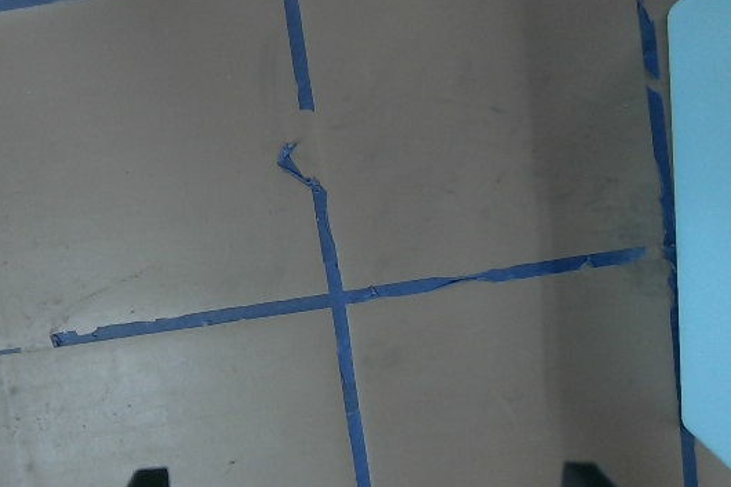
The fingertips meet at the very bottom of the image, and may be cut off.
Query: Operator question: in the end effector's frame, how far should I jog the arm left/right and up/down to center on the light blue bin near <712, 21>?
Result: right 9.1 inches, up 6.9 inches
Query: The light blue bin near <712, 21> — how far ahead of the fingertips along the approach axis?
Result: around 9.6 inches
